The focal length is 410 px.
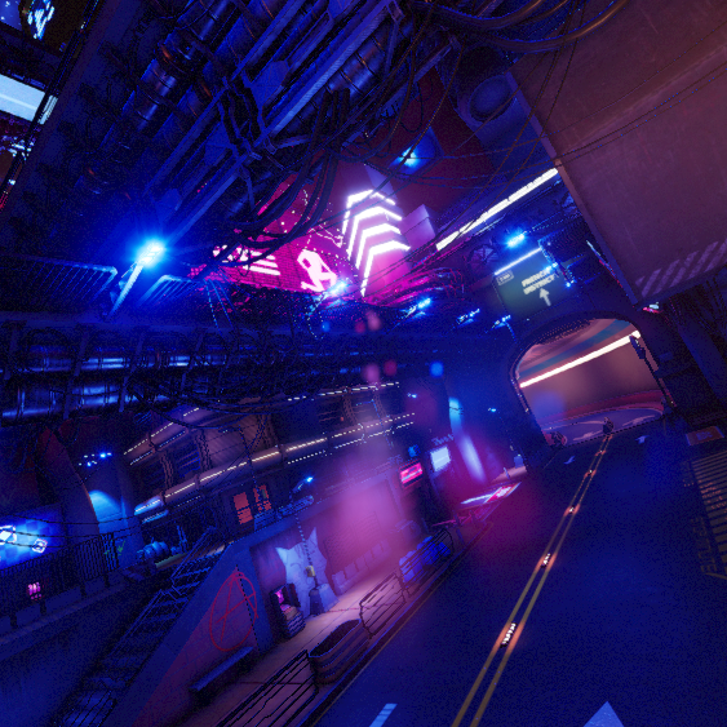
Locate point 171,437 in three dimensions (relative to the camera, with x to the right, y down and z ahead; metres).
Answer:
(-14.36, 5.44, 31.63)

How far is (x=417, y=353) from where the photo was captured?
1125 inches

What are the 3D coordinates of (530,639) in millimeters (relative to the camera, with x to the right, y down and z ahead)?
(4734, 7788, 11953)

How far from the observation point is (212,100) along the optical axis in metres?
11.0

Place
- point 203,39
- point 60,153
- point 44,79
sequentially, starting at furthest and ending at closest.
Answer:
point 44,79 > point 60,153 > point 203,39

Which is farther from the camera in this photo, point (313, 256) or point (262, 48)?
point (313, 256)

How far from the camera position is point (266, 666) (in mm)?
16848

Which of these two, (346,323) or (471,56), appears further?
(471,56)

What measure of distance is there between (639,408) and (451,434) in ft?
84.5

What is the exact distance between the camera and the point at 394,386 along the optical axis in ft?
152

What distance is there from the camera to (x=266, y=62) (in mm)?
10595

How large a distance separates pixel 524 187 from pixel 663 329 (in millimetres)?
18535

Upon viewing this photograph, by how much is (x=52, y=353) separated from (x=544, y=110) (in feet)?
46.3

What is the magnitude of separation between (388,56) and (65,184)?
11.7 metres

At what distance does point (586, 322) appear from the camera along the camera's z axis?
4479 cm

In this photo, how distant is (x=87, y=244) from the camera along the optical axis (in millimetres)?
16166

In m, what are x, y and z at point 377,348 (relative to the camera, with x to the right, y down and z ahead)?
(0.85, -0.93, 23.69)

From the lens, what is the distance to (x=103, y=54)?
1095 cm

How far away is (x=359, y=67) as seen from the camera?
9156mm

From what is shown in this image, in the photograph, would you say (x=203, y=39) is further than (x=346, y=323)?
No

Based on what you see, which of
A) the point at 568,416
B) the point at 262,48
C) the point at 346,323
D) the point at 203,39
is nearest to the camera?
the point at 262,48

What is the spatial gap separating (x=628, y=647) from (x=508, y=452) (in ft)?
107

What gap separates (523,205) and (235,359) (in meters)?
36.4
